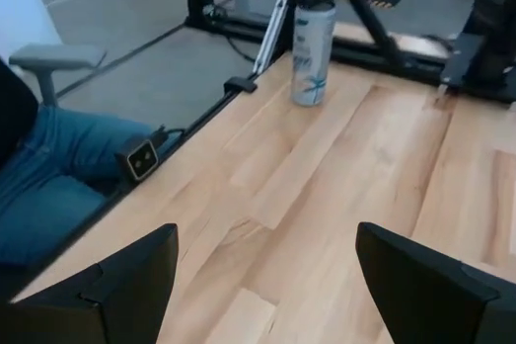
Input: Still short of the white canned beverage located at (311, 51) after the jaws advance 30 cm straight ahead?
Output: Yes.
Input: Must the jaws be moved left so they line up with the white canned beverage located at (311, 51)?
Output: No.
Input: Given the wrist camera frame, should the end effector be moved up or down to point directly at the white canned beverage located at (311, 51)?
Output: up
